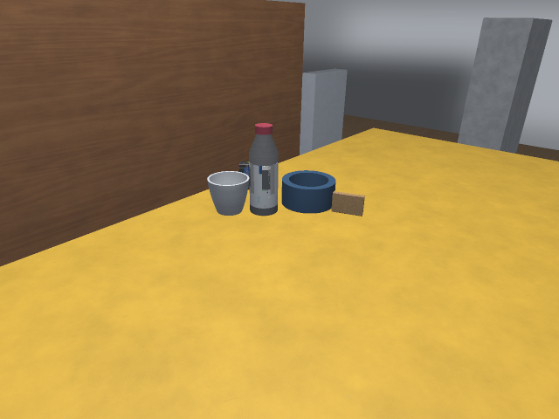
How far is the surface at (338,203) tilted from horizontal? 90 degrees
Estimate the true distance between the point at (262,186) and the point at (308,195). 87 millimeters
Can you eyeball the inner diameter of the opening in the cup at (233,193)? 68 millimeters
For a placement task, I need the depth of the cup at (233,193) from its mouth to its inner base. 60 millimeters
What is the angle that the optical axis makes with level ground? 25 degrees
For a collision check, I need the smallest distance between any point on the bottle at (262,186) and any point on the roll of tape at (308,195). 15 millimeters
